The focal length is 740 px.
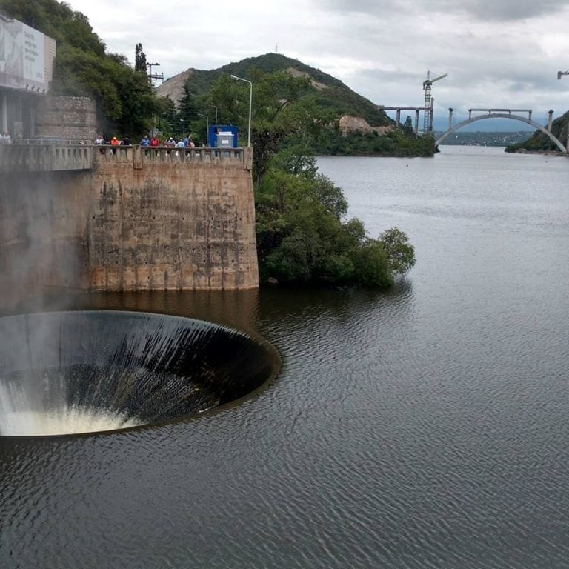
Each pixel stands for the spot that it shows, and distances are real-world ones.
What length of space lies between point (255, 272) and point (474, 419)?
19.0m

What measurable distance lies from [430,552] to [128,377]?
15.4m

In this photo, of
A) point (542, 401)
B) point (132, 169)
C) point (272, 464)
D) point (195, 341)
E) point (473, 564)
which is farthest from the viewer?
point (132, 169)

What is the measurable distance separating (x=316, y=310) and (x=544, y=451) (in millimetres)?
16737

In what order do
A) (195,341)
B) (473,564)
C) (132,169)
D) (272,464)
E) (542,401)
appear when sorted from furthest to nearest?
1. (132,169)
2. (195,341)
3. (542,401)
4. (272,464)
5. (473,564)

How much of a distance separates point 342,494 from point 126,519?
5.58 meters

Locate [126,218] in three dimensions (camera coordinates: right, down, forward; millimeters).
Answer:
(-8284, -3434, 38688)

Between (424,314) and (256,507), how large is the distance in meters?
20.6

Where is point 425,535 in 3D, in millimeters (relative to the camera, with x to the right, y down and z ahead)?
(3406, 6053, 17828)

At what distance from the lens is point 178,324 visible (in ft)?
105

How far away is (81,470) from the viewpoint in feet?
64.7

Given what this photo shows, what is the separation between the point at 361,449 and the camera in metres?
22.0

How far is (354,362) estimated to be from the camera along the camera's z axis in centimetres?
2959

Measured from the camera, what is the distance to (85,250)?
3853 cm

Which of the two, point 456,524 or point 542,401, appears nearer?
point 456,524

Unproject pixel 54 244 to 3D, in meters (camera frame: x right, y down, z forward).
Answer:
(-11.85, -2.08, 38.06)

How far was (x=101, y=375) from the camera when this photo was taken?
29.5 metres

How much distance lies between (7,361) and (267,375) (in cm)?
1057

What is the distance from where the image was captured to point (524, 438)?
23.3 m

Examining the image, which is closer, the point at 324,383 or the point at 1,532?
the point at 1,532

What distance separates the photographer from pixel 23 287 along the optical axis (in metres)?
37.0

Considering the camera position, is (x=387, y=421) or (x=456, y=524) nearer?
(x=456, y=524)

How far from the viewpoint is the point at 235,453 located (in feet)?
69.5
